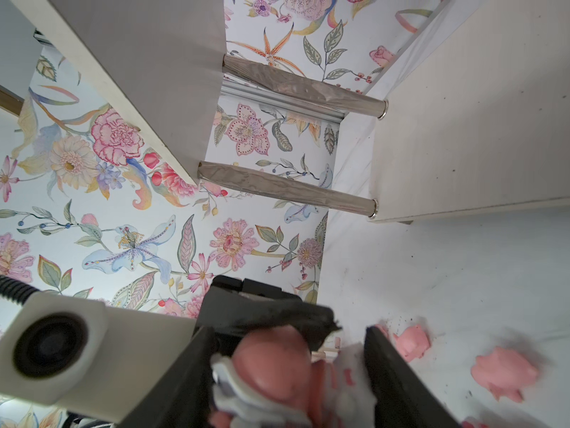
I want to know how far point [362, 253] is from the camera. 51.8 centimetres
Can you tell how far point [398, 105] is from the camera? 35.1 centimetres
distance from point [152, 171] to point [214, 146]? 19.8 centimetres
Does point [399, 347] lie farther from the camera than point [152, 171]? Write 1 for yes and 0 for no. 0
